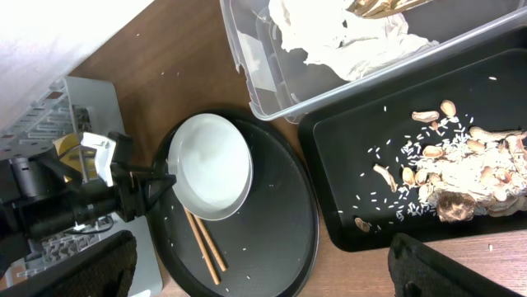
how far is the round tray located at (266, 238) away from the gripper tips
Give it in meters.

Approximately 0.361m.

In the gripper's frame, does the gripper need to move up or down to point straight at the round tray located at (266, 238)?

Down.

